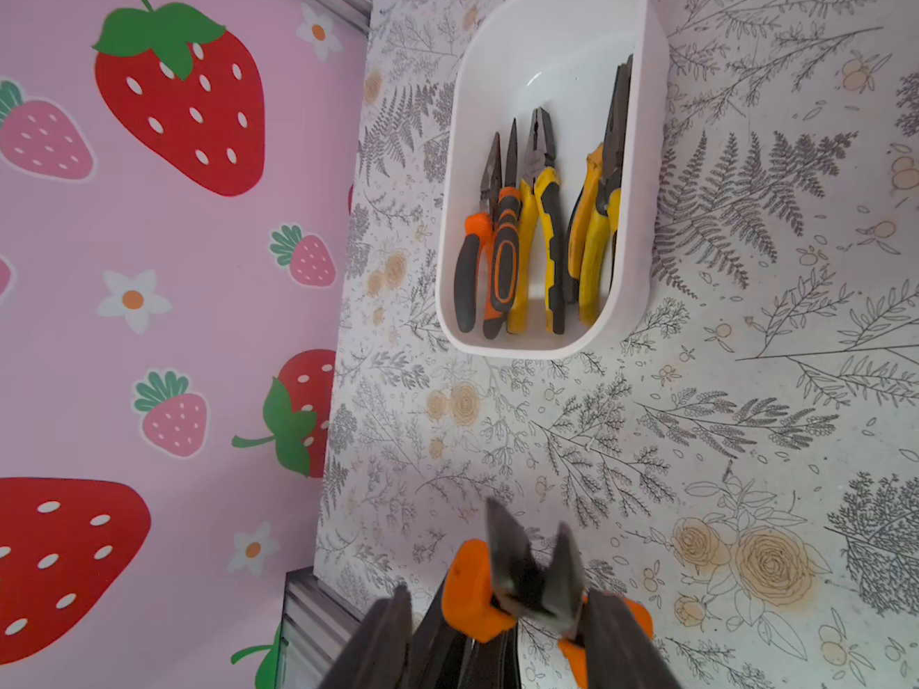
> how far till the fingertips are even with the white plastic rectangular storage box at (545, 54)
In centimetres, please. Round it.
Around 39 centimetres.
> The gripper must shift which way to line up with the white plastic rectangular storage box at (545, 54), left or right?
Right.
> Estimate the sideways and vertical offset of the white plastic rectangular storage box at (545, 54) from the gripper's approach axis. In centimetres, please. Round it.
4 centimetres to the right, 13 centimetres up.
